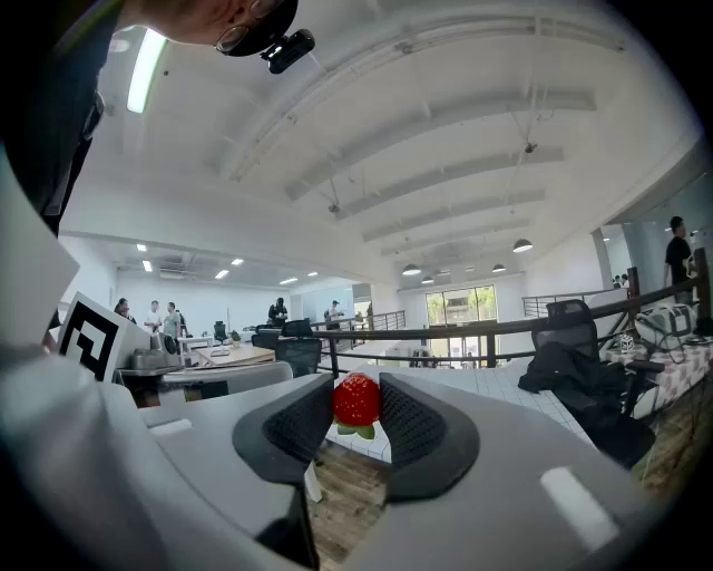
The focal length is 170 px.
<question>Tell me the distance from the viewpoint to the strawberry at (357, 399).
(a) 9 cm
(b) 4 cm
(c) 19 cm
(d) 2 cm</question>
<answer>a</answer>
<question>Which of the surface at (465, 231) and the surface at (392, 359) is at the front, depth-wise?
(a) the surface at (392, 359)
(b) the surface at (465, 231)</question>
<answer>a</answer>
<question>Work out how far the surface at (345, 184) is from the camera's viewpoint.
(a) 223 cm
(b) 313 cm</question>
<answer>b</answer>
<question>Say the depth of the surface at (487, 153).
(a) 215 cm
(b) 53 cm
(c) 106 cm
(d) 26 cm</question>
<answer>a</answer>
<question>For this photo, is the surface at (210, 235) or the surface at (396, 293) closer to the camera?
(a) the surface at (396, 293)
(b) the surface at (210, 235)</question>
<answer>b</answer>
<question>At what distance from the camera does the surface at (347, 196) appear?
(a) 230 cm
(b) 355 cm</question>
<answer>b</answer>
